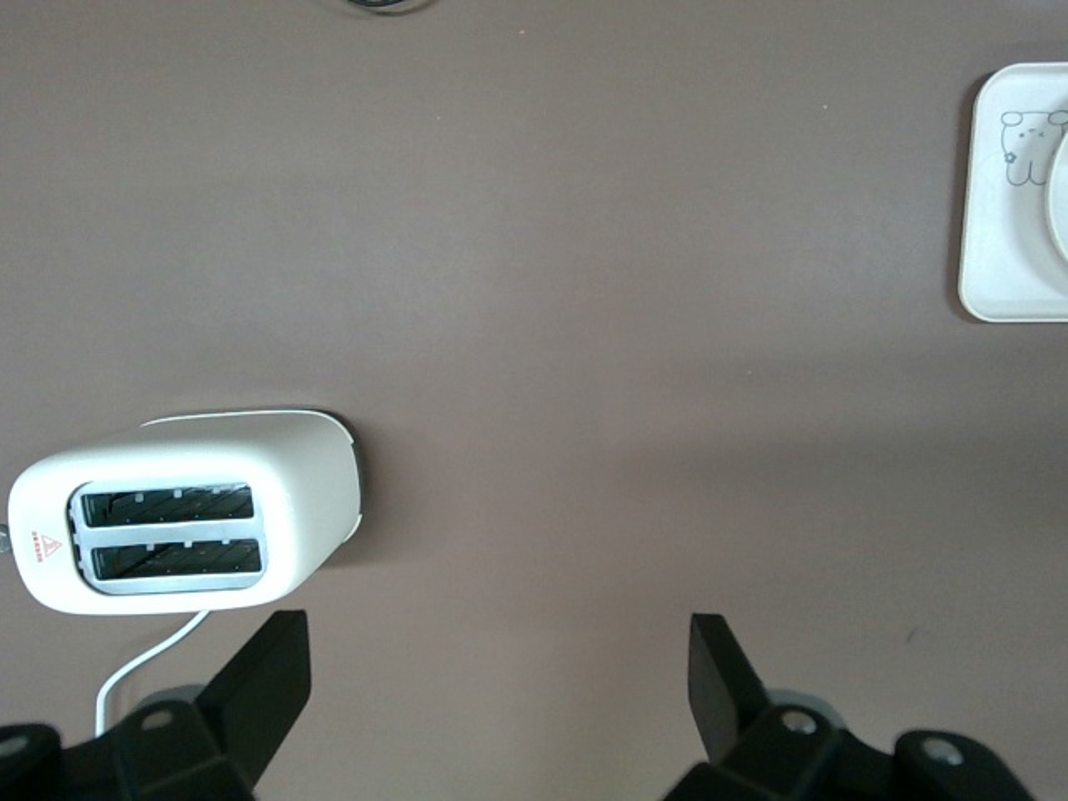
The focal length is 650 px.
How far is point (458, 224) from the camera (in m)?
0.591
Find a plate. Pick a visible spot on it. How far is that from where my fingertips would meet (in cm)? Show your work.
Where the fingertips would meet: pixel (498, 652), depth ≈ 16.4 cm
Plate: pixel (1013, 242), depth ≈ 58.3 cm
Ahead = object depth − fingertip depth = 58.3 − 16.4 = 41.9 cm
Right of the fingertips ≈ 44.2 cm
Down from the fingertips ≈ -21.2 cm
Straight-line distance = √(ahead² + right² + down²) = √(41.9² + 44.2² + (-21.2)²) = 64.5 cm
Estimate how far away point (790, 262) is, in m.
0.591
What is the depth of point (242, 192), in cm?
59.0
